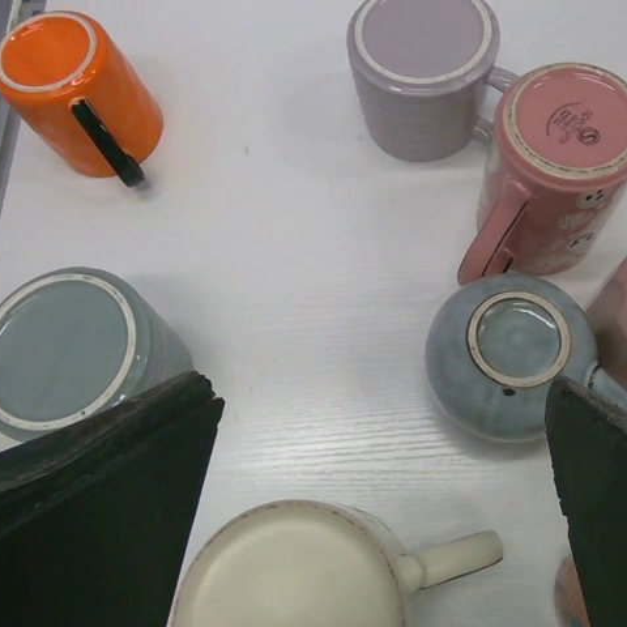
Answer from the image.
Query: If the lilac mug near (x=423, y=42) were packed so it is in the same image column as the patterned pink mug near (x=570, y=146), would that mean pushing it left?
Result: No
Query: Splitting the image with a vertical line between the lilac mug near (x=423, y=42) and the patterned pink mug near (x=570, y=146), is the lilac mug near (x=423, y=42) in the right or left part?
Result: Left
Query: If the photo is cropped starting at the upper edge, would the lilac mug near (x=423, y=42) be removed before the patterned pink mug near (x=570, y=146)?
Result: Yes
